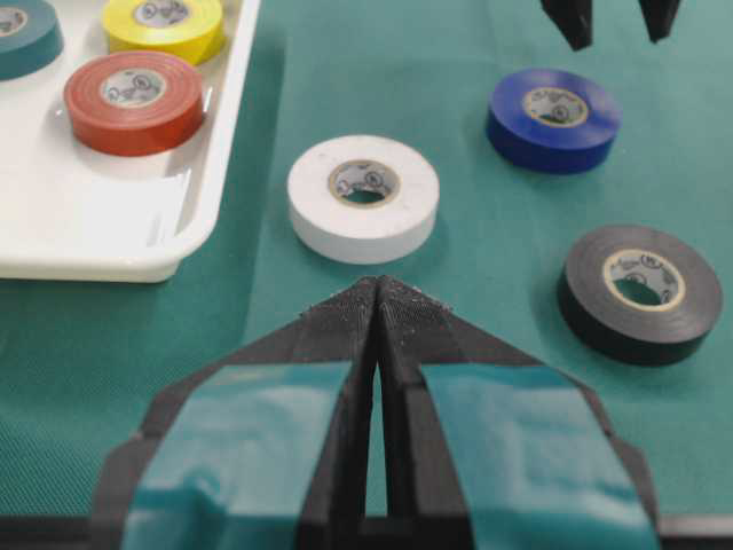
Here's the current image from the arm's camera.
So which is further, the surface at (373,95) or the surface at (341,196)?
The surface at (373,95).

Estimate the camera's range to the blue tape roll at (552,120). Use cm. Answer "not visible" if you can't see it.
37.3 cm.

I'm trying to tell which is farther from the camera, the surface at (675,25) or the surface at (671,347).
The surface at (675,25).

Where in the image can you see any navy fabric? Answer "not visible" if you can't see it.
not visible

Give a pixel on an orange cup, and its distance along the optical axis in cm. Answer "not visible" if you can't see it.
not visible

